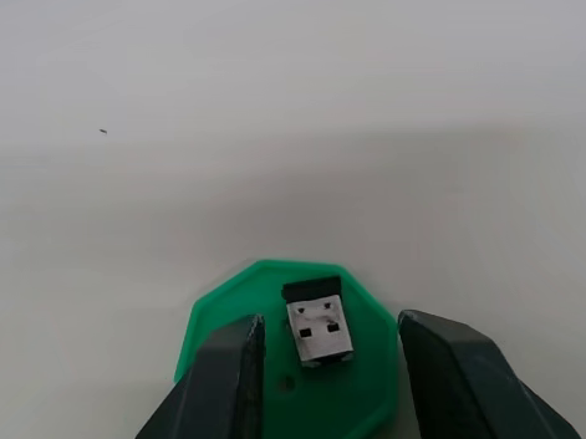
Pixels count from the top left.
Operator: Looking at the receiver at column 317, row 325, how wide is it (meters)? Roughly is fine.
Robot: 0.01 m
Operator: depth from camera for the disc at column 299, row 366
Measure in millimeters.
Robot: 106 mm
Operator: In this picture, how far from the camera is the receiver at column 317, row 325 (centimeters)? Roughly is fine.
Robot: 10 cm
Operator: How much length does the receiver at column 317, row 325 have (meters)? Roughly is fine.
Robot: 0.02 m
